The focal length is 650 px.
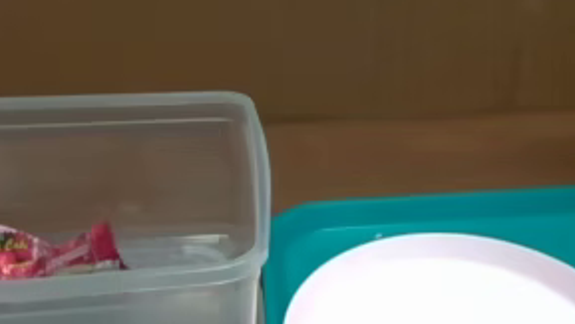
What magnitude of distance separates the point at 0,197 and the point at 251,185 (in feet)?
0.62

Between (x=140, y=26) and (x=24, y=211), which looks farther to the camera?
(x=140, y=26)

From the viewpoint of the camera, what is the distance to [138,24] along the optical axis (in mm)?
582

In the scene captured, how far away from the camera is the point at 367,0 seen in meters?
0.59

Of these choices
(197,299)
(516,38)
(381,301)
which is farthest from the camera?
(516,38)

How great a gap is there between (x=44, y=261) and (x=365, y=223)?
206 mm

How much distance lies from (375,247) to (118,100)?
174 mm

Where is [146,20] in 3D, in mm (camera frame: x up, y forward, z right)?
(120, 580, -120)

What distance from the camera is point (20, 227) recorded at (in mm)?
423

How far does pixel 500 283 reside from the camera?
1.226 ft

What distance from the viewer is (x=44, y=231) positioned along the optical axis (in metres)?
0.43

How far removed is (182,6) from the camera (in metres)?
0.58

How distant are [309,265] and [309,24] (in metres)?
0.26

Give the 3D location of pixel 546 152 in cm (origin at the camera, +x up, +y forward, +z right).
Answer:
(0.9, 56.9, 23.5)

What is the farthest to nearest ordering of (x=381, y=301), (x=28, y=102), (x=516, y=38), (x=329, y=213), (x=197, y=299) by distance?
(x=516, y=38)
(x=329, y=213)
(x=28, y=102)
(x=381, y=301)
(x=197, y=299)

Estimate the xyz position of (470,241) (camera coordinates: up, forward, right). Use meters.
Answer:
(-0.050, 0.392, 0.114)

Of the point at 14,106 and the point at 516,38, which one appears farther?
the point at 516,38

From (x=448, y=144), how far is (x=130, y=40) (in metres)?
0.30

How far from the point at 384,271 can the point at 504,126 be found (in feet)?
0.99

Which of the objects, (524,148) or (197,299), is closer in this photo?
(197,299)

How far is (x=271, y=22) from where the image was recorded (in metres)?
0.59

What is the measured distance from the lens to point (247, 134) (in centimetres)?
34.9

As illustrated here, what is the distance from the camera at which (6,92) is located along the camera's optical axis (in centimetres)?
60.0
